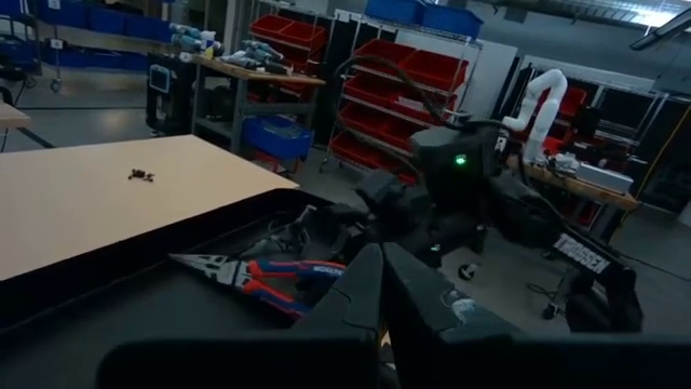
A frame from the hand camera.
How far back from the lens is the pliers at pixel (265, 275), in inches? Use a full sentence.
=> The depth of the pliers at pixel (265, 275) is 13.6 in.
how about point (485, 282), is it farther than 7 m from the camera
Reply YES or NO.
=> NO
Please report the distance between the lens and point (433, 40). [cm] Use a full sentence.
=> Point (433, 40) appears at a camera distance of 366.8 cm.
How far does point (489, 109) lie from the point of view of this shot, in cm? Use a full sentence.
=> Seen from the camera, point (489, 109) lies at a depth of 396.4 cm.
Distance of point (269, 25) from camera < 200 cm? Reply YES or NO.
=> NO
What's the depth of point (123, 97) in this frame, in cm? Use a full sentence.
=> In this image, the depth of point (123, 97) is roughly 454.3 cm.
